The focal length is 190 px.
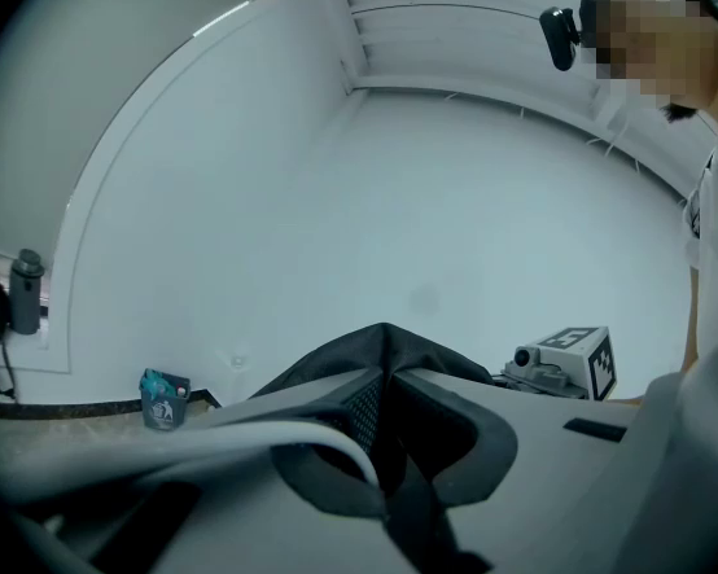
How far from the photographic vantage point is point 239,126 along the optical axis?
0.727 metres

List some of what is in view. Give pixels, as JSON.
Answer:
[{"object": "backpack", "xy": [382, 355]}]

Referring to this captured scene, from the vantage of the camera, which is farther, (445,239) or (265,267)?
(265,267)

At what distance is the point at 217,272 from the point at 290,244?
0.457 metres

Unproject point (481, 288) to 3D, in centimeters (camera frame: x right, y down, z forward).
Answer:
(59.3, 1.2, 84.2)

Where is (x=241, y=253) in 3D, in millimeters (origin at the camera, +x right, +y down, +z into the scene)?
(-689, -188, 1062)

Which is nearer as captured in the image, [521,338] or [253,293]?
[521,338]

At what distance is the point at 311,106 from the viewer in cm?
101.4

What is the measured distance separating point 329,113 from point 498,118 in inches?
51.11

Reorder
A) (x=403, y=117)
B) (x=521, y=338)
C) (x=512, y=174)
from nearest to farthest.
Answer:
(x=521, y=338), (x=512, y=174), (x=403, y=117)

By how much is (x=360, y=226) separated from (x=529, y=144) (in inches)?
52.90

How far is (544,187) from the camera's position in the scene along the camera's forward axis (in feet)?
2.606

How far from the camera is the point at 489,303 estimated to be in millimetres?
819

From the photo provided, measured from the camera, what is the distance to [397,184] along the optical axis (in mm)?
1060

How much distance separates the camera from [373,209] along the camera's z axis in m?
1.070

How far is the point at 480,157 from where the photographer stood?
3.097 ft

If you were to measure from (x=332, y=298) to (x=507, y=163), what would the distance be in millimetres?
1364

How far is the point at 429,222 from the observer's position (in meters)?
0.968
